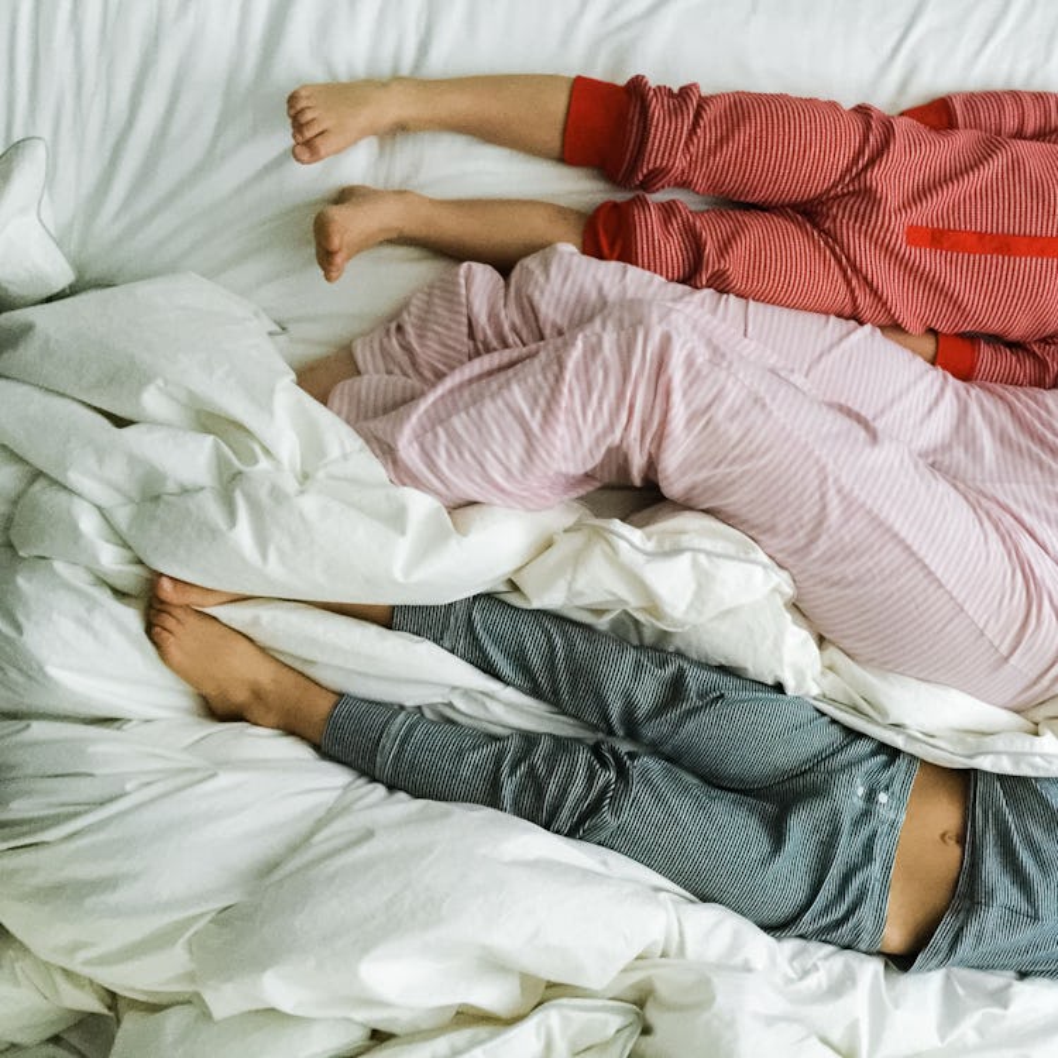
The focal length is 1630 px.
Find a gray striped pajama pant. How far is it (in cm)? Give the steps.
Location: (673, 792)
Edge pixels: (347, 694), (893, 851)
Size in the image = √((893 − 347)² + (851 − 694)²) = 568 px
Physical size ≈ 50.0 cm
Distance from the camera = focal length × physical size ÷ size in the image = 1630 × 50.0 ÷ 568 = 143.5 cm
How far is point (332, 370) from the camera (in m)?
1.523
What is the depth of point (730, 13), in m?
1.601
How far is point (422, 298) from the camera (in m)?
1.518
